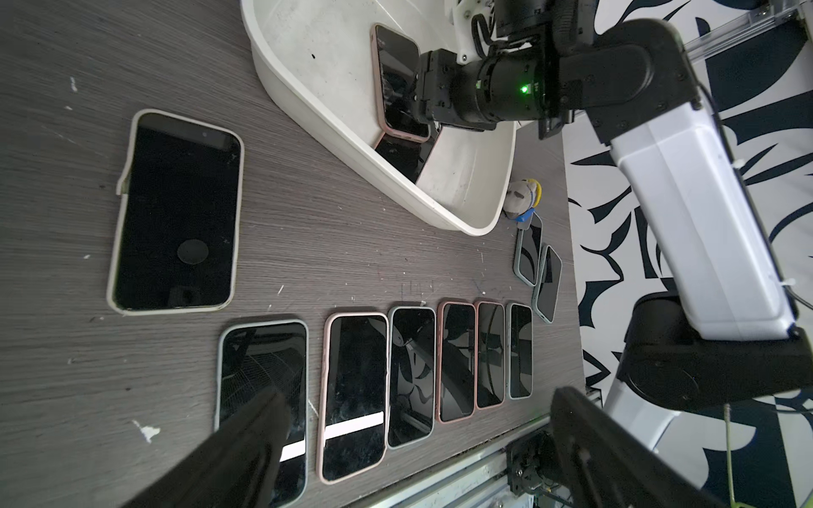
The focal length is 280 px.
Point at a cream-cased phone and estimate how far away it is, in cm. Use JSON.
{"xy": [177, 211], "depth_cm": 23.5}
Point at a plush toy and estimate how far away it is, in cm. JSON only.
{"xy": [524, 199], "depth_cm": 50.7}
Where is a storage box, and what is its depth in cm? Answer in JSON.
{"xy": [316, 67], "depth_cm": 33.5}
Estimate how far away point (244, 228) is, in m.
0.267
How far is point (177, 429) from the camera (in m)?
0.219
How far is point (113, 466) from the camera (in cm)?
19.7
